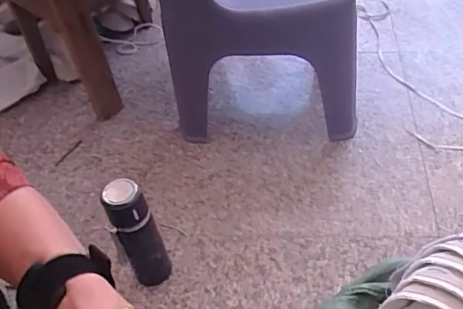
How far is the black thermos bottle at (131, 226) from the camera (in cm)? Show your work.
Endpoints: (113, 180), (157, 286)
True size ≈ 19.1 cm
Size in the image = √((157 - 113)² + (286 - 180)²) = 115 px
Focal length ≈ 480 px
Depth = focal length · true size / size in the image = 480 · 19.1 / 115 = 79.7 cm
